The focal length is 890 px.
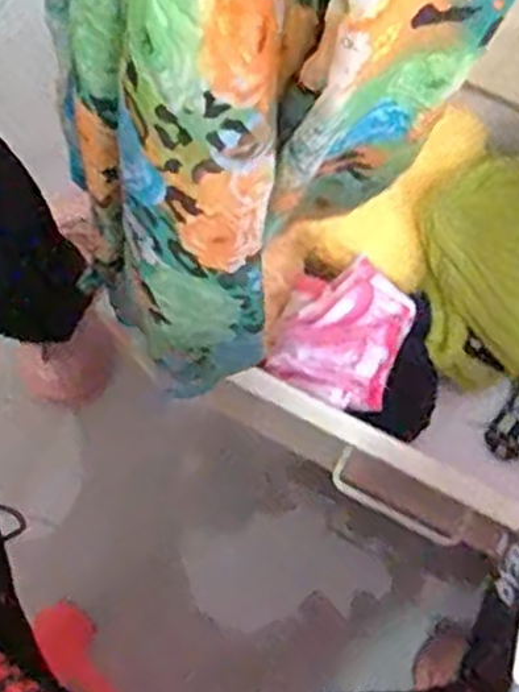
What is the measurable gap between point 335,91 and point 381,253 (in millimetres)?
405

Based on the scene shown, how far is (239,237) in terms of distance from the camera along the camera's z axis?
0.344m

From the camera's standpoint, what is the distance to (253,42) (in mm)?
258

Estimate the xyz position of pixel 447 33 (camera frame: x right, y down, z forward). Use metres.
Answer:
(0.056, -0.093, 0.263)

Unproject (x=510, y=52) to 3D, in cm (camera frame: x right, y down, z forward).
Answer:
(15.5, -18.1, 54.1)

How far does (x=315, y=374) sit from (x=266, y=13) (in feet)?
1.125

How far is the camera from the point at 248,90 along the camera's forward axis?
0.273 metres

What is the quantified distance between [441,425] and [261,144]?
0.426m

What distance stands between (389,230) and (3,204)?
27.2 centimetres

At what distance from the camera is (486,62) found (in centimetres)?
55.8

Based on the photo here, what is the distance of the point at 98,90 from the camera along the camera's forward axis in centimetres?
31.1

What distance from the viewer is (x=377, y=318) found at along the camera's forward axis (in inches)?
22.80

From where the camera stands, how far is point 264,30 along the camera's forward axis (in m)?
0.260

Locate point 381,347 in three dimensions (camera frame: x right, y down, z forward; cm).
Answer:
(8.1, 0.1, 58.5)

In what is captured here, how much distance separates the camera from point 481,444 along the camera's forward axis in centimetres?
66.8

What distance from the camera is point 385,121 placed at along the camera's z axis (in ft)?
1.047
